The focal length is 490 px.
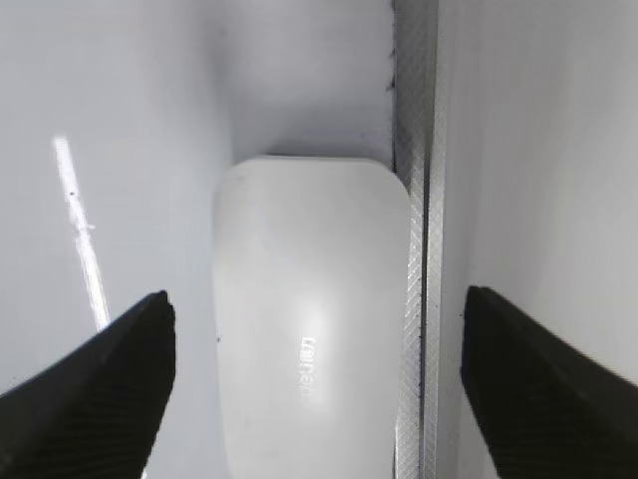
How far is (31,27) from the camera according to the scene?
166 millimetres

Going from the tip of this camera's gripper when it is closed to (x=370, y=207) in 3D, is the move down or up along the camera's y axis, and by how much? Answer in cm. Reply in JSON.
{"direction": "up", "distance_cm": 3.0}

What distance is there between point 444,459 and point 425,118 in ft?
0.508

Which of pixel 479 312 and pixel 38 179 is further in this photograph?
pixel 38 179

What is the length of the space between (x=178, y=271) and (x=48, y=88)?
0.081m

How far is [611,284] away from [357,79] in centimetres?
12.3

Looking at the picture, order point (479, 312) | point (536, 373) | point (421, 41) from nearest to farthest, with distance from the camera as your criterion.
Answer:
point (536, 373) < point (479, 312) < point (421, 41)

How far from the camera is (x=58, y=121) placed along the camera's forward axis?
17.7cm

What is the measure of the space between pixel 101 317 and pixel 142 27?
119 millimetres

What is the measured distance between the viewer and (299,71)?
164 millimetres

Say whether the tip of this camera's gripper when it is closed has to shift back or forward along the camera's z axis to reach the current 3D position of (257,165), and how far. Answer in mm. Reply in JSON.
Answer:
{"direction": "forward", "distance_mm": 49}

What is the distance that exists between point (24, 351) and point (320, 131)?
16.4cm

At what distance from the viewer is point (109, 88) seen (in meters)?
0.171

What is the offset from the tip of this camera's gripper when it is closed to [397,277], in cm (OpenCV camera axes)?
(2.9, -0.5, 5.5)

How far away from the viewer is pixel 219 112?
0.563 feet

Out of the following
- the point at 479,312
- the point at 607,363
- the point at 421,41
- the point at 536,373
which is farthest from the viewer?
the point at 607,363

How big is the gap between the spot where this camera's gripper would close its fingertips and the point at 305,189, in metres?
0.062

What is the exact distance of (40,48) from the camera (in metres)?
0.168

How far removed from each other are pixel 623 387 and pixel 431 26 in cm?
12.0

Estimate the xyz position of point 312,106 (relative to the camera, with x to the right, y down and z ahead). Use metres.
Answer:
(-0.003, -0.040, 0.168)

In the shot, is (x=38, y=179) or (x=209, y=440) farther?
(x=209, y=440)

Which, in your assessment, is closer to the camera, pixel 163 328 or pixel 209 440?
pixel 163 328

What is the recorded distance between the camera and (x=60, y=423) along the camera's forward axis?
0.068m

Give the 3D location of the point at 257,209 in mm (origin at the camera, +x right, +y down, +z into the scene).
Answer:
(-23, -4, 175)

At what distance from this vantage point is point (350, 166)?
16.6 cm

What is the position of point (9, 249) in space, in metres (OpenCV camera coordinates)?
(-0.126, 0.012, 0.199)

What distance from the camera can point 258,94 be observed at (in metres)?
0.168
